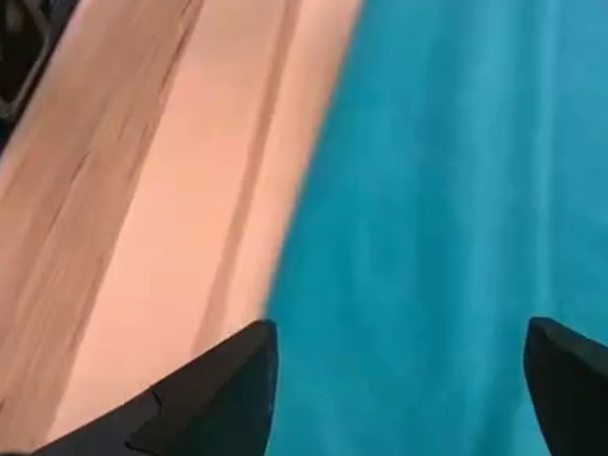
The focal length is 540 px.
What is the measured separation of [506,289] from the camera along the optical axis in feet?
0.686

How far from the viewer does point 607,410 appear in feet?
0.238

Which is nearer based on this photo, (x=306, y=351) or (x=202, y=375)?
(x=202, y=375)

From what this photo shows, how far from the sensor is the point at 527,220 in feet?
0.745

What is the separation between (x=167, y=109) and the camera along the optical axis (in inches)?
9.30

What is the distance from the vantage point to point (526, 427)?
0.597 ft

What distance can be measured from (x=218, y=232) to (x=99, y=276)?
0.045m

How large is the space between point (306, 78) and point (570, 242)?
5.52 inches

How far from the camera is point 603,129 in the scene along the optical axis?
0.258m

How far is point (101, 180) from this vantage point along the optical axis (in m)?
0.216

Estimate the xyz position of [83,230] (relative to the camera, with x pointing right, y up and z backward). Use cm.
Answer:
(-8.0, -0.1, -20.6)

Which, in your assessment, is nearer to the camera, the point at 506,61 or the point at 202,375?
the point at 202,375

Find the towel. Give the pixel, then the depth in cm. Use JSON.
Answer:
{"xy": [527, 253], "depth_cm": 21.9}

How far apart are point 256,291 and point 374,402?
5.8 centimetres

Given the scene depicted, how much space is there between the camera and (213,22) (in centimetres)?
26.3

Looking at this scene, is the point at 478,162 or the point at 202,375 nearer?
the point at 202,375

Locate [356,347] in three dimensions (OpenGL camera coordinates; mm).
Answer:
(19, -44, -194)

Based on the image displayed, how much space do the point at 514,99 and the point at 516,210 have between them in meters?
0.065
